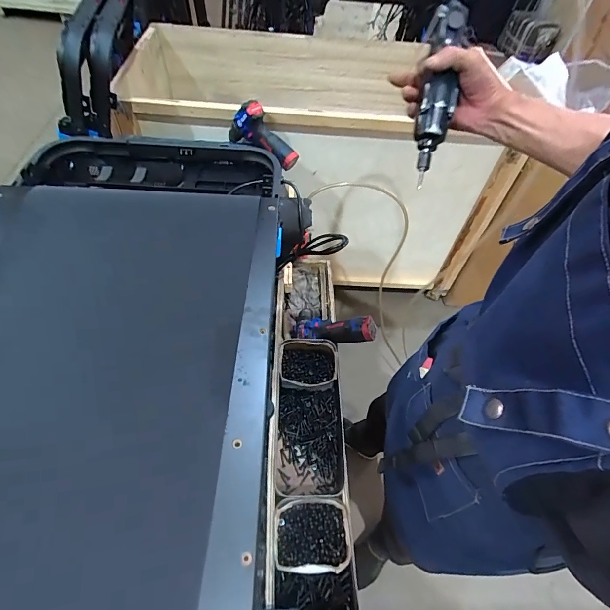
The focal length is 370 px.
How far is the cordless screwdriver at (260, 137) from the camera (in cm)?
102.0
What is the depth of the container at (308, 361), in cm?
79.8
